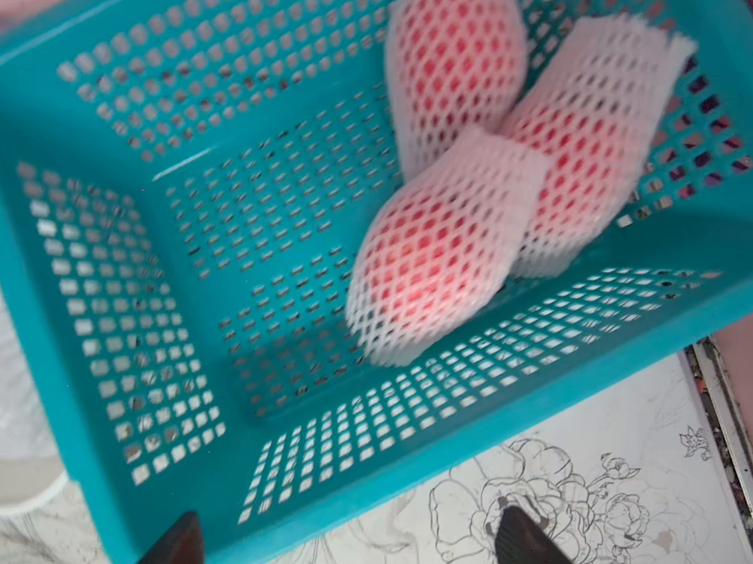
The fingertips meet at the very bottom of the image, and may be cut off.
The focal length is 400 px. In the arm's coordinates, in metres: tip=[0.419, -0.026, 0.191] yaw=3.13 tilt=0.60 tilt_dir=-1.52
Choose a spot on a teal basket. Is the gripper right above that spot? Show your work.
Teal basket: at (171, 124)
Spot straight below the gripper: (360, 448)
Error right in the image ≈ -0.124 m
Error up in the image ≈ 0.182 m
Image right, in the arm's axes = (cos(yaw), sin(yaw)) = (cos(3.13), sin(3.13)) = (-1.000, 0.012)
Image up, in the arm's axes = (-sin(yaw), cos(yaw)) = (-0.012, -1.000)
Move = error right * image right + error up * image up = -0.124 * (-1.000, 0.012) + 0.182 * (-0.012, -1.000) = (0.122, -0.183) m
Goal = tip + move = (0.419, -0.026) + (0.122, -0.183) = (0.541, -0.209) m
Length of the move = sqrt(0.122^2 + (-0.183)^2) = 0.220 m
Lined up (within 0.02 m)? 0.220 >= 0.02, so no
